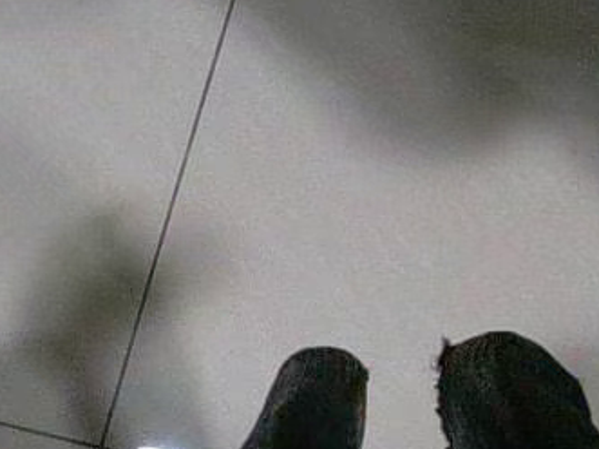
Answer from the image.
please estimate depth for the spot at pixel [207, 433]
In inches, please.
24.3 inches.
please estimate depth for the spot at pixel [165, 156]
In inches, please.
27.3 inches.
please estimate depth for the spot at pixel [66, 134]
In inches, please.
27.6 inches.
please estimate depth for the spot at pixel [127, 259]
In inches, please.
26.2 inches.
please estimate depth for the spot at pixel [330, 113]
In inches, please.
27.8 inches.
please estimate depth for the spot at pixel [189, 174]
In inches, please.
27.1 inches.
